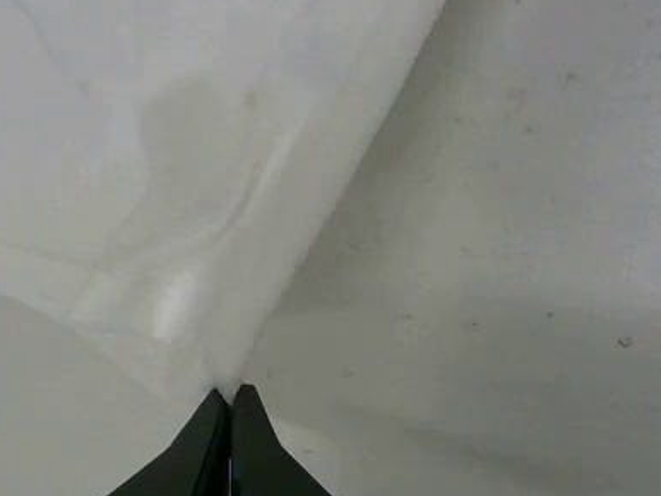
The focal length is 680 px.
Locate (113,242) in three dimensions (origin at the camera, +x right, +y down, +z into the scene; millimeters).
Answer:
(-78, -2, 237)

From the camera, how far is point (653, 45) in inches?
6.08

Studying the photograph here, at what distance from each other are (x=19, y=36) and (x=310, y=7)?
0.145 metres

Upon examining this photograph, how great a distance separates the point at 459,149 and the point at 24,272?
18.4 cm

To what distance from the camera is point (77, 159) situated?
250mm

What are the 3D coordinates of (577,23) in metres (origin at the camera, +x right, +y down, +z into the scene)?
(0.055, -0.050, 0.162)

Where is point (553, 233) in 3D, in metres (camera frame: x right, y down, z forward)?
(0.052, -0.003, 0.164)

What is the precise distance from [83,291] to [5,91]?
3.90 inches

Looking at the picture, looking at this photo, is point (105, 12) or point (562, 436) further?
point (105, 12)

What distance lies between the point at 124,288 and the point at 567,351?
0.148m

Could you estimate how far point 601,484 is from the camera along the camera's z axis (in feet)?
0.515

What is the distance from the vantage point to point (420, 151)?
182mm

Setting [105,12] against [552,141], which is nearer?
[552,141]

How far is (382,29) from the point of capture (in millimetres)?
186

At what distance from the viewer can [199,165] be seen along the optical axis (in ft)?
0.712

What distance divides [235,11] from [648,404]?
0.156 meters

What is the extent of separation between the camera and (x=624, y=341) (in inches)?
6.16

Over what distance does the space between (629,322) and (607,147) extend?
0.039 metres

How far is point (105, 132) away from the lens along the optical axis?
0.796 feet

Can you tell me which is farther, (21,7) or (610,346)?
(21,7)

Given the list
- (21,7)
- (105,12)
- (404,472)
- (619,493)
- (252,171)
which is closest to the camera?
(619,493)

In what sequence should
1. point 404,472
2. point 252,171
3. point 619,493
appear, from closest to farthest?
point 619,493 → point 404,472 → point 252,171

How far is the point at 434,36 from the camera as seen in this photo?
7.09 inches
